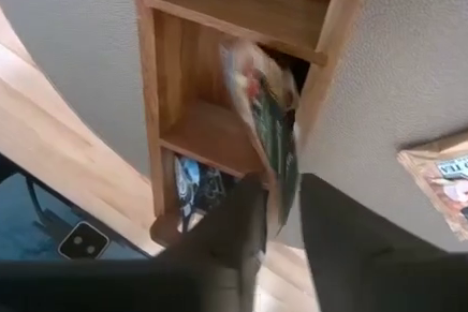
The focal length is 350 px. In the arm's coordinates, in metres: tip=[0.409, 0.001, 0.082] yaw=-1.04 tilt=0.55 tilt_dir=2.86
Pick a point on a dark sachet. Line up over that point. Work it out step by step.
Dark sachet: at (190, 186)
Going straight down, the gripper lands at: (307, 136)
Gap right in the picture: about -0.064 m
Gap up in the picture: about -0.071 m
Picture right, in the arm's axes = (cos(yaw), sin(yaw)) = (cos(-1.04), sin(-1.04)) = (0.506, -0.862)
Picture up, in the arm's axes = (-sin(yaw), cos(yaw)) = (0.862, 0.506)
Move = gap right * picture right + gap up * picture up = -0.064 * (0.506, -0.862) + (-0.071) * (0.862, 0.506) = (-0.094, 0.019) m
Target = tip + move = (0.409, 0.001) + (-0.094, 0.019) = (0.315, 0.020) m
Length of the move = sqrt((-0.094)^2 + 0.019^2) = 0.096 m
Already lined up (within 0.02 m)? 0.096 >= 0.02, so no
